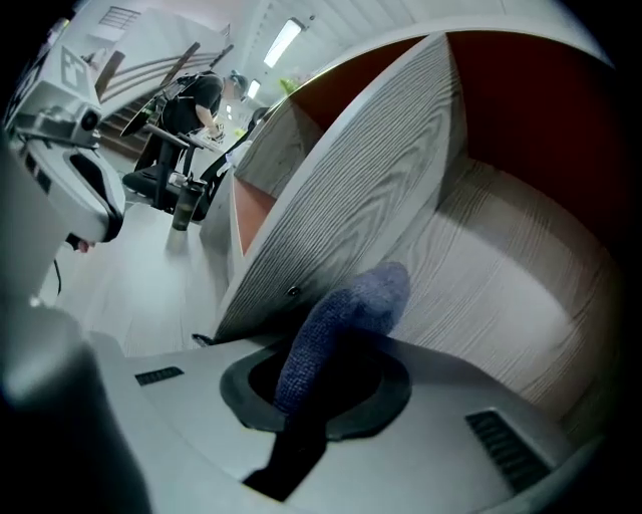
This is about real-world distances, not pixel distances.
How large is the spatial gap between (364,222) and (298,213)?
0.143ft

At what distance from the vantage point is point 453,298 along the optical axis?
104 mm

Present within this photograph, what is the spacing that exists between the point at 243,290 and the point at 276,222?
39 mm

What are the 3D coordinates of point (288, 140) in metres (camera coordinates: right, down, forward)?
(-0.074, -0.245, 0.280)

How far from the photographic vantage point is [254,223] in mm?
127

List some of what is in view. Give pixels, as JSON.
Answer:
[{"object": "blue cloth", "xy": [343, 319]}]

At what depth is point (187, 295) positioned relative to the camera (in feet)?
1.07

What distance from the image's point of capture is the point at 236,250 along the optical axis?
0.281ft

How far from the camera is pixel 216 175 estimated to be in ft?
2.67

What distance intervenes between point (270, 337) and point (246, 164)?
0.33 metres

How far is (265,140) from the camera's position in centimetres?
25.9

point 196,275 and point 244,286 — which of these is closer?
point 244,286

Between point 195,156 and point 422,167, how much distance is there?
148.1 cm

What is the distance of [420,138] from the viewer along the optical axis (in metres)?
0.07

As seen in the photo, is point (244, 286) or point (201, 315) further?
point (201, 315)

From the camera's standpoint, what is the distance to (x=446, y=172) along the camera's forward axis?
106 millimetres

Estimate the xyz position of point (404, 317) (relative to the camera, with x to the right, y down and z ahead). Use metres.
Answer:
(0.079, 0.062, 0.128)

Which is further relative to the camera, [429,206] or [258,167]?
[258,167]
